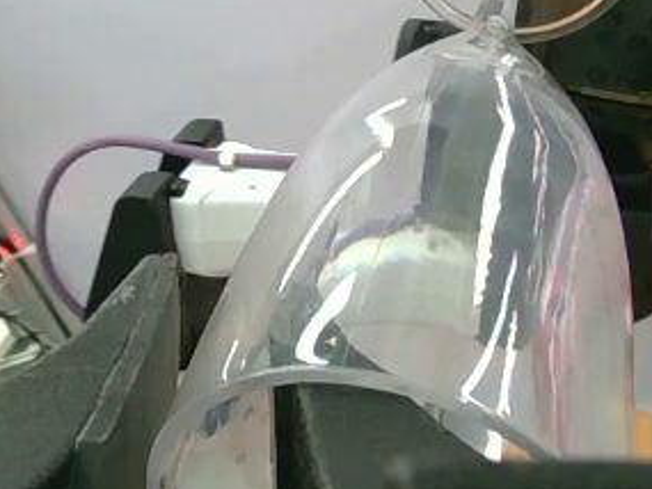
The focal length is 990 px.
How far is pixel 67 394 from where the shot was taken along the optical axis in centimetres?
9.1

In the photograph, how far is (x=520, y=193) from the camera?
13.2 cm

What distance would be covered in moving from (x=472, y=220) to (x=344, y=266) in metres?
0.018

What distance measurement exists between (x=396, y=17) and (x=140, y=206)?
1.250 feet

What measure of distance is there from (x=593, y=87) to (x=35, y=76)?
0.647 meters

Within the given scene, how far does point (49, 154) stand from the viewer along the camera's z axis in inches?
35.80

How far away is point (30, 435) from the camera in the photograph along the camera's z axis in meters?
0.081

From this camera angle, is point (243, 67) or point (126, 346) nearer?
point (126, 346)

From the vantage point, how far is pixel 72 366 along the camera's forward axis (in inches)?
3.90

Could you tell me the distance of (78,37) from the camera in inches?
33.34

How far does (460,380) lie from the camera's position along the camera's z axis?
4.14 inches

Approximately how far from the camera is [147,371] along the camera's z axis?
4.00 inches

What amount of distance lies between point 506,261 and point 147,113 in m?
0.784

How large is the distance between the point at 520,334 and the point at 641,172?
345 mm

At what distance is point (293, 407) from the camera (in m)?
0.091

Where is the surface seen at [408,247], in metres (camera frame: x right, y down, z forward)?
(0.010, 0.000, 0.119)

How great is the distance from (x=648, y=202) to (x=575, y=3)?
0.163m

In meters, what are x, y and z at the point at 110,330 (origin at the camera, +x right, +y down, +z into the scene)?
(-0.024, 0.009, 0.110)

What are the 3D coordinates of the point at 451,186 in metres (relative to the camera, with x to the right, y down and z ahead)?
(0.016, -0.008, 0.129)
